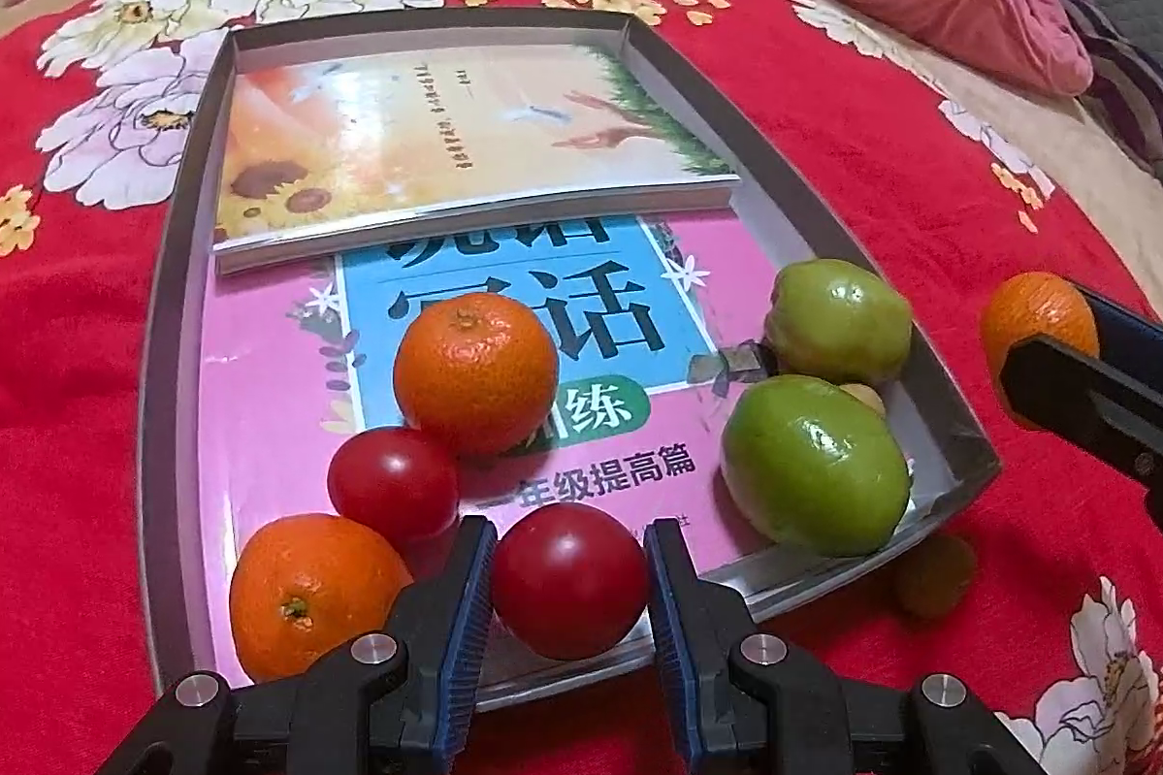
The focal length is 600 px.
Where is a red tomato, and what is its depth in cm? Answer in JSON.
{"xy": [571, 595], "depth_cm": 10.0}
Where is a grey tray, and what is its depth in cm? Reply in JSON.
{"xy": [167, 259], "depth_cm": 14.1}
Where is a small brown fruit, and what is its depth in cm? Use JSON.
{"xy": [934, 574], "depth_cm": 14.6}
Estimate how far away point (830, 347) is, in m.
0.169
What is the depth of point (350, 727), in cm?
6.1
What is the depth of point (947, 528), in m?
0.169
